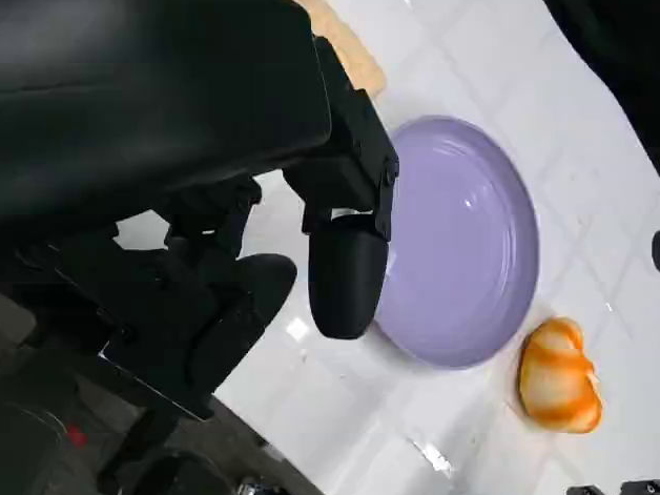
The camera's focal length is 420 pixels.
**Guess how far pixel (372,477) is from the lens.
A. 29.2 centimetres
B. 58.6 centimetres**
A.

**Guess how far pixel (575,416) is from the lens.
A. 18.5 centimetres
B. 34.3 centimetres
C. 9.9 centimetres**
B.

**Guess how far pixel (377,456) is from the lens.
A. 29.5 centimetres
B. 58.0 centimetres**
A.

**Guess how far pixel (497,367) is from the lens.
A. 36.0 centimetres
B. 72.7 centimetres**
A.

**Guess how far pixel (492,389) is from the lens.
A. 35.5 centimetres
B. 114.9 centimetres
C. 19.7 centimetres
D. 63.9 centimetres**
A.

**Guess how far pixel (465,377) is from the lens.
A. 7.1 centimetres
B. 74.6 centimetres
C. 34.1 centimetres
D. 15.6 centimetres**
C.

